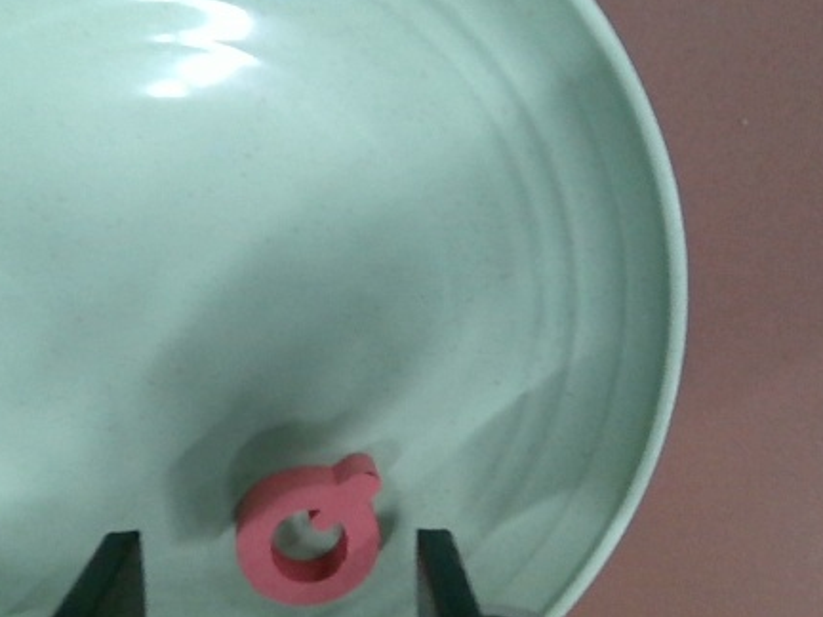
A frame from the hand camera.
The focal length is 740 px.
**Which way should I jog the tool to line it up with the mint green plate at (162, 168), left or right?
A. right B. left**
B

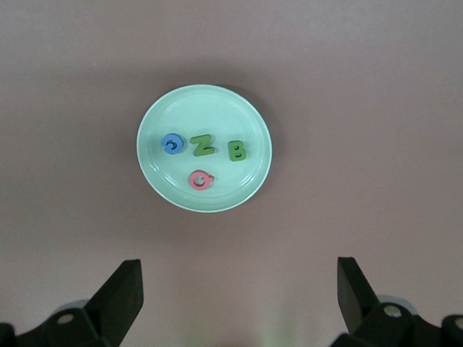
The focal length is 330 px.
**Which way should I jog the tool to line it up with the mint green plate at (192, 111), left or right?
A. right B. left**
B

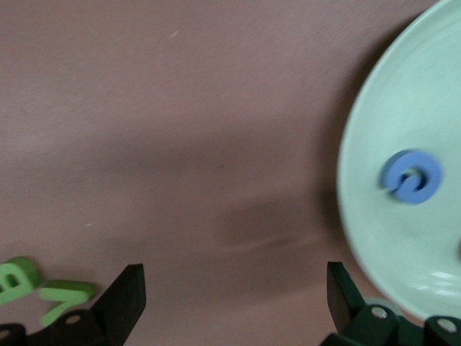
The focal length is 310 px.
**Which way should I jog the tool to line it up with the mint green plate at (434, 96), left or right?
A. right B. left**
A

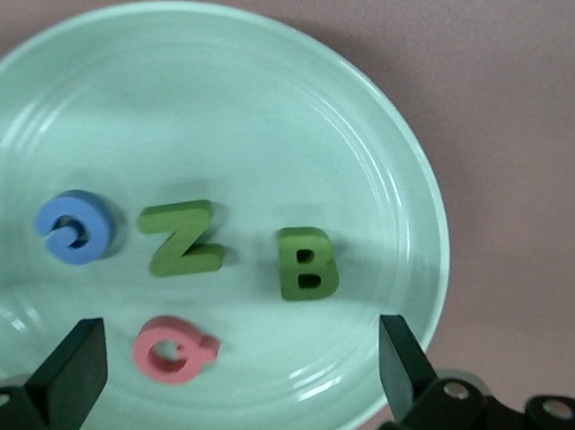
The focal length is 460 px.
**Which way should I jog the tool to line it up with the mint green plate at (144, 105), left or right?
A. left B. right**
A

